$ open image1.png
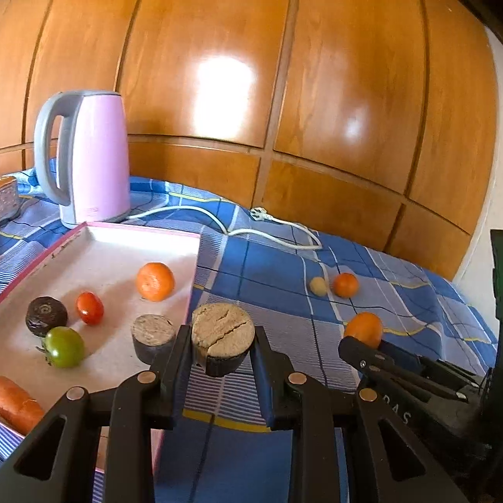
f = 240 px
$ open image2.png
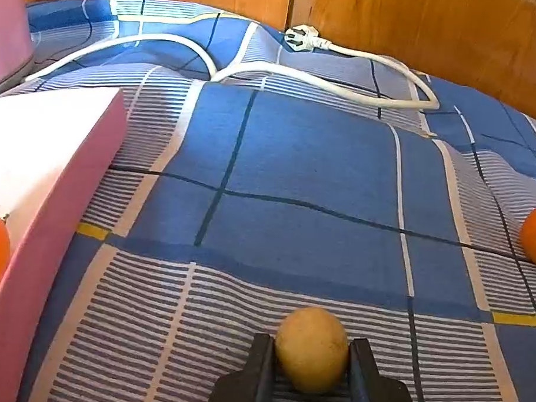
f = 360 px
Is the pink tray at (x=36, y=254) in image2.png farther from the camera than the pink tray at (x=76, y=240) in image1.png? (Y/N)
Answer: N
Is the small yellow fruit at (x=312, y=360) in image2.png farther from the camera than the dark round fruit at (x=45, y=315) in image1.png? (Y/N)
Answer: N
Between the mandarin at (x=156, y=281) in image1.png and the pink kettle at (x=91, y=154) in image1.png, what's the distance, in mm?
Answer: 254 millimetres
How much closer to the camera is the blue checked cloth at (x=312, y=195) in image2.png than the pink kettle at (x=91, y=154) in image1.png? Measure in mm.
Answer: 120 millimetres
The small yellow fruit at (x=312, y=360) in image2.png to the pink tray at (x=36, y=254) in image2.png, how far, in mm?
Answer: 101 millimetres
